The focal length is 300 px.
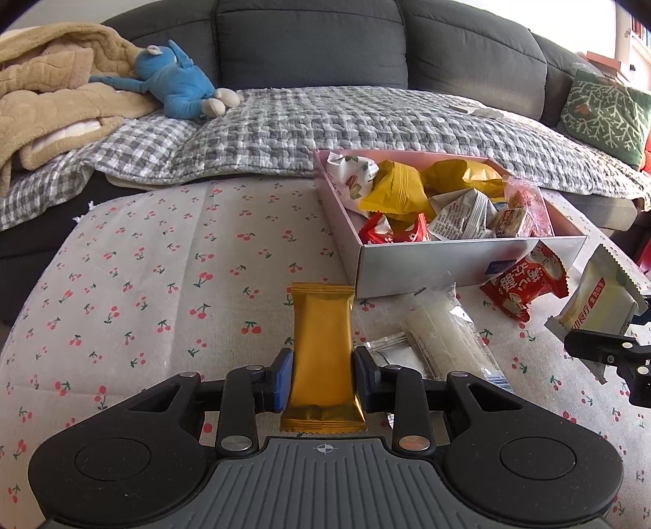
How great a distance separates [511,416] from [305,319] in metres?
0.107

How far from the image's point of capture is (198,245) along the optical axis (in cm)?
26.7

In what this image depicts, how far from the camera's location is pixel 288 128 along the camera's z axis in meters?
0.385

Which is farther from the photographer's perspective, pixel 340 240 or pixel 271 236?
pixel 271 236

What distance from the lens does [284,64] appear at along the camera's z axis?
0.669 meters

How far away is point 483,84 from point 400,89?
12.33 inches

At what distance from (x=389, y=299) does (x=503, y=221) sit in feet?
0.459

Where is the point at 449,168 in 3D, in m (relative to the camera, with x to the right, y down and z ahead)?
(0.132, -0.121, 0.291)

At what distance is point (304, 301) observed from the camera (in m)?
0.160

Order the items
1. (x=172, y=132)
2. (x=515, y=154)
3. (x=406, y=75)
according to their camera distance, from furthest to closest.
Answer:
(x=406, y=75) > (x=172, y=132) > (x=515, y=154)

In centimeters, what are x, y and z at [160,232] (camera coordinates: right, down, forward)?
(-17.4, -5.1, 28.3)

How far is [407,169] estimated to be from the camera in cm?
28.8

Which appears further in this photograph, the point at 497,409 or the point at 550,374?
the point at 550,374

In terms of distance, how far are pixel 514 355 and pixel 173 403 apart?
203mm

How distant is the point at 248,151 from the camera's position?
1.183 feet

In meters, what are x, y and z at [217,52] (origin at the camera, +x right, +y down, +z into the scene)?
(-0.310, -0.653, 0.645)

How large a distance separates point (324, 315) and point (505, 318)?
0.145 metres

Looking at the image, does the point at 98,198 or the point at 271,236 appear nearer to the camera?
the point at 271,236

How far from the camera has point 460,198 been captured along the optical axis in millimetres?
235

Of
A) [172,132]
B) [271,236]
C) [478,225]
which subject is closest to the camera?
[478,225]

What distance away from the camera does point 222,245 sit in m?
0.269

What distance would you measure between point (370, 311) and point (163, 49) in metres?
0.782

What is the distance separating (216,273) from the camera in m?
0.242
